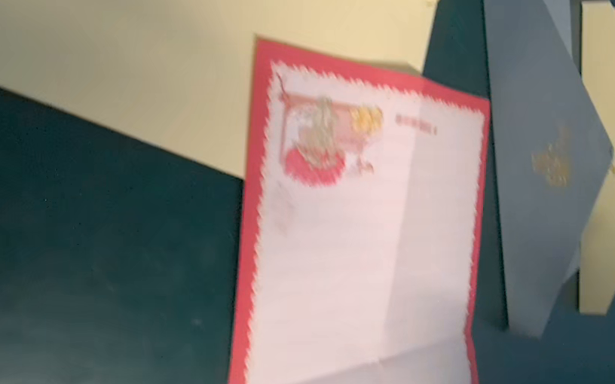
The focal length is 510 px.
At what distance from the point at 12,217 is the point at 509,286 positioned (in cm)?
28.0

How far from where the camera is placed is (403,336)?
0.255 m

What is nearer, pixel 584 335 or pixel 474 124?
pixel 474 124

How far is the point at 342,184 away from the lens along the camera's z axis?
214 millimetres

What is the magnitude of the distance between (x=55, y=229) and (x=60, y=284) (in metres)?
0.015

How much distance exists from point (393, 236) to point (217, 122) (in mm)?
108

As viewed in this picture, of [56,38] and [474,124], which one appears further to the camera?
[474,124]

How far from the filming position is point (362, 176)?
222 millimetres

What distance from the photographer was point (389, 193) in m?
0.236

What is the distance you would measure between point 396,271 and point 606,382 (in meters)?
0.320

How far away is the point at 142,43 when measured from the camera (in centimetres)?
14.8

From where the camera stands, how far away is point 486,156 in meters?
0.294

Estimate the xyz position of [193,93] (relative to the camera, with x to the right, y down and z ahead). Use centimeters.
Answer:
(-3.8, -3.0, 16.2)

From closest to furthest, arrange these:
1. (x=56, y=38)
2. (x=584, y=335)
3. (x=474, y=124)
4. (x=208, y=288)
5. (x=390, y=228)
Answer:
(x=56, y=38)
(x=208, y=288)
(x=390, y=228)
(x=474, y=124)
(x=584, y=335)

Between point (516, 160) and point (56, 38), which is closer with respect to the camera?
point (56, 38)

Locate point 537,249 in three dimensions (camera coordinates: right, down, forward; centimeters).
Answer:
(13.3, 3.0, 30.7)

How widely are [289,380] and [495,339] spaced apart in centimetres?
16.5

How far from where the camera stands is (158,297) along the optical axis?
164mm

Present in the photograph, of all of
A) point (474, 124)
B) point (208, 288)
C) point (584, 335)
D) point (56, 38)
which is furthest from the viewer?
point (584, 335)

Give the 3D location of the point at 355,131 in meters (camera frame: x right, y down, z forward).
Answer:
(0.020, -0.024, 0.215)

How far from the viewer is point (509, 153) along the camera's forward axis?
0.973 ft

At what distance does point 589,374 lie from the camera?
0.430m

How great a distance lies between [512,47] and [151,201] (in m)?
0.219
